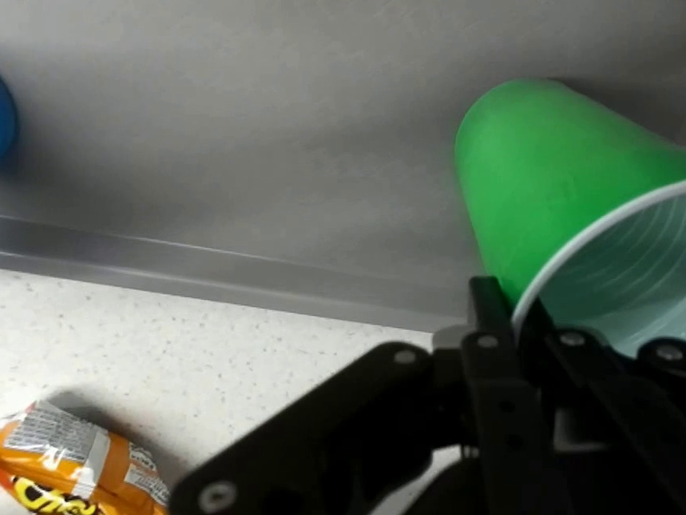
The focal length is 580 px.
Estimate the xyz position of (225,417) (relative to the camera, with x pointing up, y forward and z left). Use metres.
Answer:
(-0.098, 0.365, 0.071)

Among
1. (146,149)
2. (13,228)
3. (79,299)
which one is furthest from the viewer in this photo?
(79,299)

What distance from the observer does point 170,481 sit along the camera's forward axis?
1.313 ft

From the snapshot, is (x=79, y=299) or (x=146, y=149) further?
(x=79, y=299)

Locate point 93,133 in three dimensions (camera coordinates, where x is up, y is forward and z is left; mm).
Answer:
(55, 269, 110)

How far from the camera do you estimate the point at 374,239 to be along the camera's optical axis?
291mm

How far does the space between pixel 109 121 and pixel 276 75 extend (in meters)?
0.078

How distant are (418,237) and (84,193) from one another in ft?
0.526

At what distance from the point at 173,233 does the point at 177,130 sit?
54mm

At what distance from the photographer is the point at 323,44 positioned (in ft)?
0.797

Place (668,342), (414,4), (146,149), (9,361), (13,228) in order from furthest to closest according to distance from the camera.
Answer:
(9,361) → (13,228) → (146,149) → (414,4) → (668,342)

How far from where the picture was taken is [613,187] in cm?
13.1

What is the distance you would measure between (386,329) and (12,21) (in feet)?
0.724

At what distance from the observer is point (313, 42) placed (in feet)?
0.796

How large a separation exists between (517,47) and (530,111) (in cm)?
5.4

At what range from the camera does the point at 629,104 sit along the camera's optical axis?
24.7cm

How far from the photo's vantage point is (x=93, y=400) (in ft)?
1.194

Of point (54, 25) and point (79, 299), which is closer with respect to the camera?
point (54, 25)

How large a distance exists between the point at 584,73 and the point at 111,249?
0.235 m

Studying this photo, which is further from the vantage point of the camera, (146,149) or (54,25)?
(146,149)

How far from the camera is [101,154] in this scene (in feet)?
0.902

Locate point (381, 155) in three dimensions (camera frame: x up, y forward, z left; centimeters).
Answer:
(4.7, 26.7, -1.8)

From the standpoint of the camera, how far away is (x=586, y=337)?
0.405 feet
